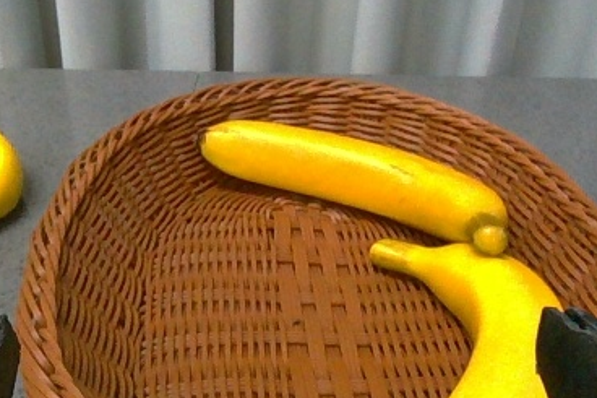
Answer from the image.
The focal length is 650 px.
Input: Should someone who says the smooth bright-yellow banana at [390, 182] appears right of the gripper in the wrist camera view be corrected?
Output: no
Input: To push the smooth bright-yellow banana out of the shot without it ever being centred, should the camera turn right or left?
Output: left
